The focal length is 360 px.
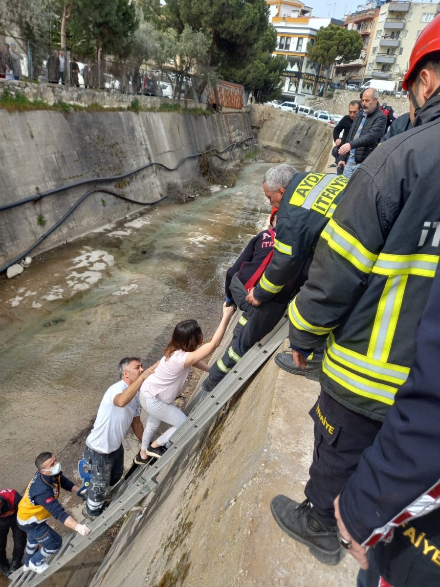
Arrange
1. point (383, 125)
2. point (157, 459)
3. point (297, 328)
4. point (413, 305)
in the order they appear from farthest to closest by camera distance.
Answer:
point (383, 125), point (157, 459), point (297, 328), point (413, 305)

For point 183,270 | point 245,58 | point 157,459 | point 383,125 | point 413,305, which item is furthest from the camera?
point 245,58

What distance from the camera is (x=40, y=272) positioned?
927 centimetres

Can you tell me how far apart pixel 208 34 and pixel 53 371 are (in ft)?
74.5

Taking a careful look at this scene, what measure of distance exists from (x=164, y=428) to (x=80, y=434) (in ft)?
3.95

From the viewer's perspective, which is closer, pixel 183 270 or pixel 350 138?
pixel 350 138

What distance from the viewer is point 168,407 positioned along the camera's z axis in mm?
3592

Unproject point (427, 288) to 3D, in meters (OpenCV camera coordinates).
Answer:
(0.68, -0.02, 1.19)

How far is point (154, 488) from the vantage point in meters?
4.17

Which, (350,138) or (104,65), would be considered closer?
(350,138)

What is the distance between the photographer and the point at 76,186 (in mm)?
11320

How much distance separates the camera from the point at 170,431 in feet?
12.0

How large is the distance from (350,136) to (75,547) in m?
6.82

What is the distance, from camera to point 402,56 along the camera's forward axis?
48812 millimetres

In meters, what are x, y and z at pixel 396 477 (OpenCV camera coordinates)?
(0.45, 0.47, 0.93)

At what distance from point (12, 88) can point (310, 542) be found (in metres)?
12.0

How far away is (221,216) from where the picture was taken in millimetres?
15172

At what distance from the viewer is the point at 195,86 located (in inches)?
832

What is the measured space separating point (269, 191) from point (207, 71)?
21.4 meters

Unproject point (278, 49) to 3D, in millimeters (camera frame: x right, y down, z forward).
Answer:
(9386, -39232, 58500)

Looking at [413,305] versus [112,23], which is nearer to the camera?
[413,305]

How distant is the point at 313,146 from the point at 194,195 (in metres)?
18.6

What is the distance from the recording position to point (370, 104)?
5.57 metres
